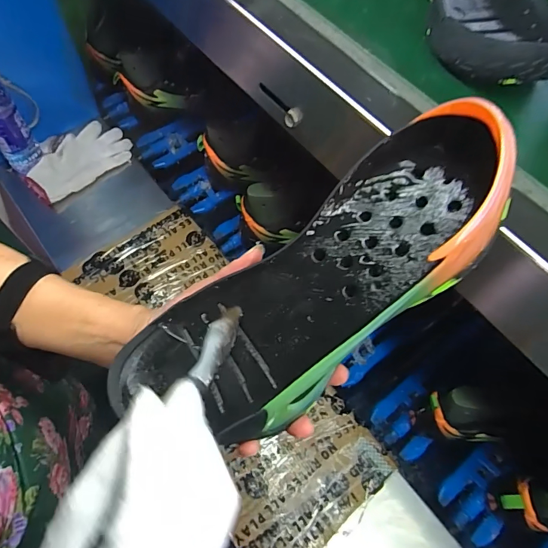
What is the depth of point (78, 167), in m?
0.733
